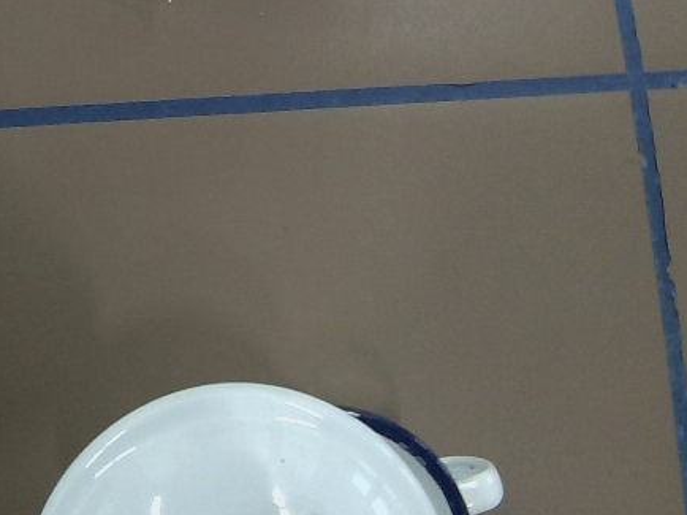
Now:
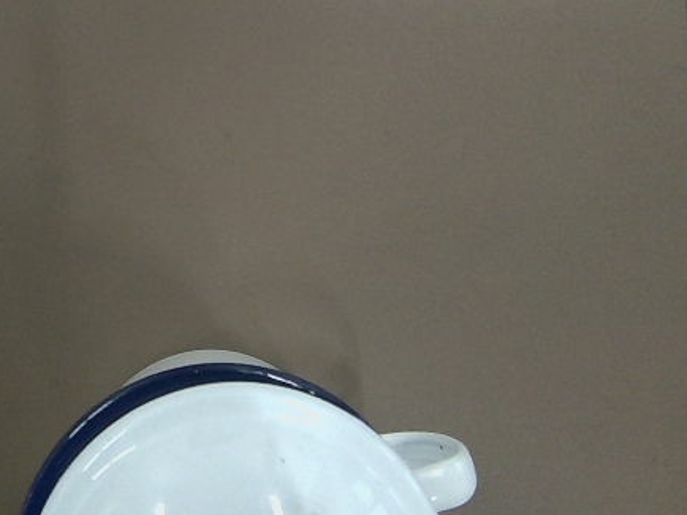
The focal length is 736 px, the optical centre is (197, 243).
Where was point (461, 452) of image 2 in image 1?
[489, 468]
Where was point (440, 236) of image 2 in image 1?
[457, 300]
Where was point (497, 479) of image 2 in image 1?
[514, 495]
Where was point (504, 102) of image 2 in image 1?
[498, 192]
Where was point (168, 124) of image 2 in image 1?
[238, 220]
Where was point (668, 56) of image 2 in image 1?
[622, 151]
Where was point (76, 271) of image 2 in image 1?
[171, 340]
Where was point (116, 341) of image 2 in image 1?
hidden
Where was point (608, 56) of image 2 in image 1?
[576, 153]
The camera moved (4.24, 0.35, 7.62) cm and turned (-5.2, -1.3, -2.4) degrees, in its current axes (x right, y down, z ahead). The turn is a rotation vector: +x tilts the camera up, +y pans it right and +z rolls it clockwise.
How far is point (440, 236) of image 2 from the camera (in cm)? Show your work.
Same point in image 1: (457, 300)
Lens distortion: small
Without the rotation = (457, 300) rotated by (5.2, 1.3, 2.4) degrees = (474, 245)
Disparity in x = 474 - 440 = 34 px
Pixels from centre = 474 - 197 = 277 px
Depth = (focal length * move right - pixels from centre * move ahead) / disparity = (736 * 4.24 - 277 * 7.62) / 34 = (3120.64 - 2110.74) / 34 = 1009.9 / 34 = 29.7 cm
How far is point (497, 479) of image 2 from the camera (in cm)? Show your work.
Same point in image 1: (514, 495)
Lens distortion: small
Without the rotation = (514, 495) rotated by (5.2, 1.3, 2.4) degrees = (516, 438)
Disparity in y = 438 - 479 = -41 px
Pixels from centre = 438 - 243 = 195 px
Depth = (focal length * move down - pixels from centre * move ahead) / disparity = (736 * 0.35 - 195 * 7.62) / (-41) = (257.6 - 1485.9) / (-41) = -1228.3 / (-41) = 30.0 cm
